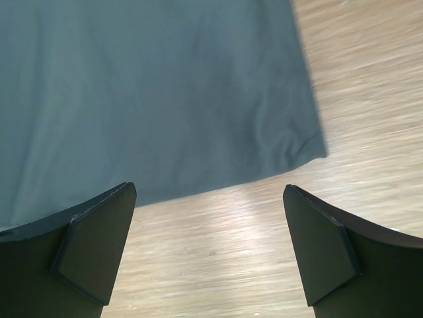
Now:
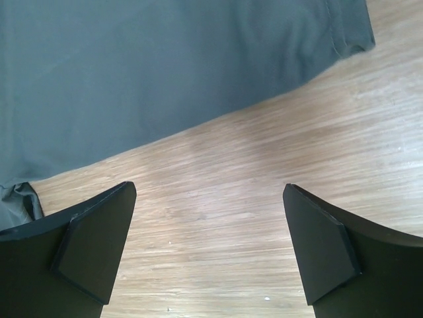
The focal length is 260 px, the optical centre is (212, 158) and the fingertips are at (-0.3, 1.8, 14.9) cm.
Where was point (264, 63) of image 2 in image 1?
[266, 156]
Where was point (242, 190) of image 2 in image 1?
[245, 234]
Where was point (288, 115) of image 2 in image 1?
[278, 187]
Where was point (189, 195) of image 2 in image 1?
[204, 237]
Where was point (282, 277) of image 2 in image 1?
[269, 296]
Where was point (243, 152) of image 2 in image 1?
[247, 208]
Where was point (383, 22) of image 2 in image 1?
[331, 143]
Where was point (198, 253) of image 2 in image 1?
[206, 282]
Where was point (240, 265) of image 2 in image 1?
[238, 290]
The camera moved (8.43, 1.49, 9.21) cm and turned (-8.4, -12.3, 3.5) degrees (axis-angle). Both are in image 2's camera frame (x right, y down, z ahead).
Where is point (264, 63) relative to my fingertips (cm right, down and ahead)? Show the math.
Same point in image 1: (266, 156)
Lens distortion: small
Corrected for the turn = (266, 156) rotated by (8.4, 12.3, -3.5) degrees = (328, 110)
Shift in x = 328 − 264 = 64 px
Pixels from centre = 328 − 212 = 116 px
Depth = (focal length × move right − pixels from centre × move ahead) / shift = (260 × 8.43 − 116 × 9.21) / 64 = (2191.8 − 1068.36) / 64 = 1123.44 / 64 = 17.6 cm
Right of the camera = (x − centre x) × depth / focal length = (264 − 212) × 17.6 / 260 = 3.5 cm
Down from the camera = (y − centre y) × depth / focal length = (63 − 158) × 17.6 / 260 = -6.4 cm
From the fingertips = (right, down, depth) − fingertips = (3.5, -6.4, 17.6) − (-0.3, 1.8, 14.9) = (3.8, -8.2, 2.7) cm
Between the fingers? no
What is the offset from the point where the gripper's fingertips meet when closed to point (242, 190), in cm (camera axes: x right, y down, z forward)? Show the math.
Same point in image 1: (245, 234)
Lens distortion: small
Corrected for the turn = (245, 234) rotated by (8.4, 12.3, -3.5) degrees = (306, 193)
Shift in x = 306 − 242 = 64 px
Pixels from centre = 306 − 212 = 94 px
Depth = (focal length × move right − pixels from centre × move ahead) / shift = (260 × 8.43 − 94 × 9.21) / 64 = (2191.8 − 865.74) / 64 = 1326.06 / 64 = 20.7 cm
Right of the camera = (x − centre x) × depth / focal length = (242 − 212) × 20.7 / 260 = 2.4 cm
Down from the camera = (y − centre y) × depth / focal length = (190 − 158) × 20.7 / 260 = 2.5 cm
From the fingertips = (right, down, depth) − fingertips = (2.4, 2.5, 20.7) − (-0.3, 1.8, 14.9) = (2.7, 0.7, 5.8) cm
Between the fingers? no
